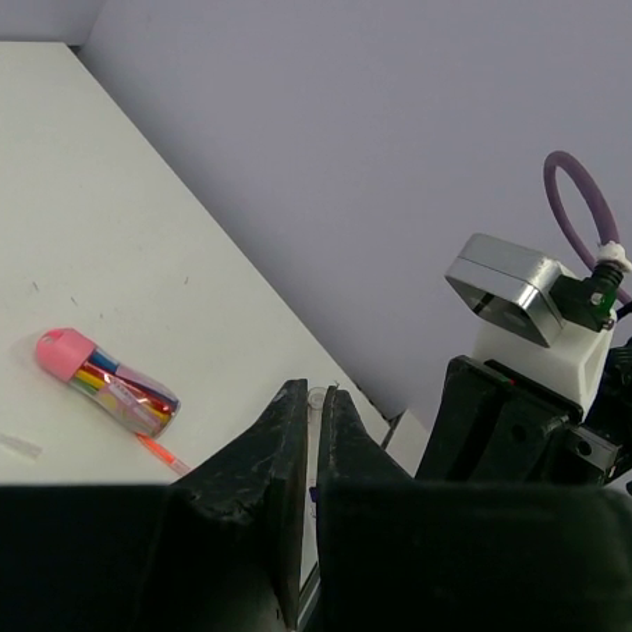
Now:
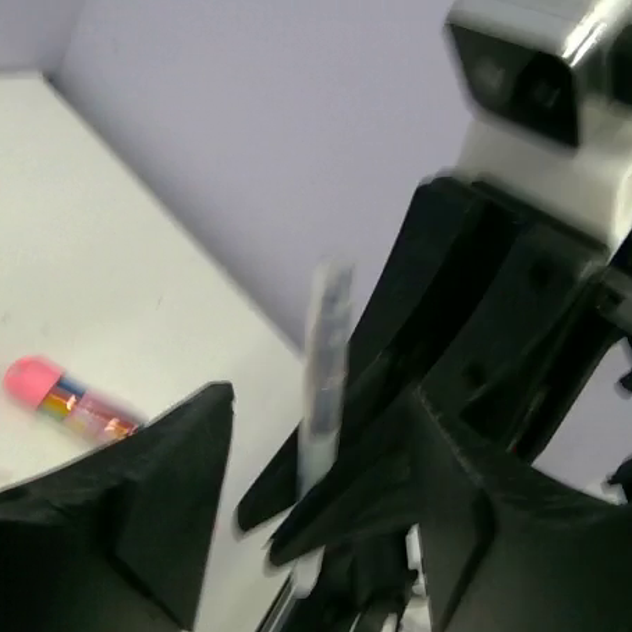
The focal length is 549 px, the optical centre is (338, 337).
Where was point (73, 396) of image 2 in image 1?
[106, 369]
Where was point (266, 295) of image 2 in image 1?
[287, 283]
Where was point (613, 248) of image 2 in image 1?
moved
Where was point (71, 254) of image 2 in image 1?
[99, 228]
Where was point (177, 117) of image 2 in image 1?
[207, 97]
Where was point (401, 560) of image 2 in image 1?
hidden
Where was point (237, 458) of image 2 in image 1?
hidden
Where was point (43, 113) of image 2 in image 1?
[70, 86]
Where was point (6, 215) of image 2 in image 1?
[34, 184]
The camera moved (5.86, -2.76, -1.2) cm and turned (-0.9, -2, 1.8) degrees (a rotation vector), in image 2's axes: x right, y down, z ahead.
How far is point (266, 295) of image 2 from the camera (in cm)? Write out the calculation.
Match in image 1: (287, 283)
Lens distortion: small
Without the rotation = (287, 283) rotated by (0.9, 2, -1.8) degrees = (304, 276)
Disparity in x = 304 − 266 = 38 px
Pixels from centre = 304 − 338 = -34 px
Depth = (focal length × move right − pixels from centre × move ahead) / disparity = (549 × 5.86 − (-34) × (-1.2)) / 38 = (3217.14 − 40.8) / 38 = 3176.34 / 38 = 83.6 cm
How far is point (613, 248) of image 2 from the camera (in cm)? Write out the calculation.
Match in image 1: it moved, so can't triangulate
Depth by eye ≈ 15.7 cm
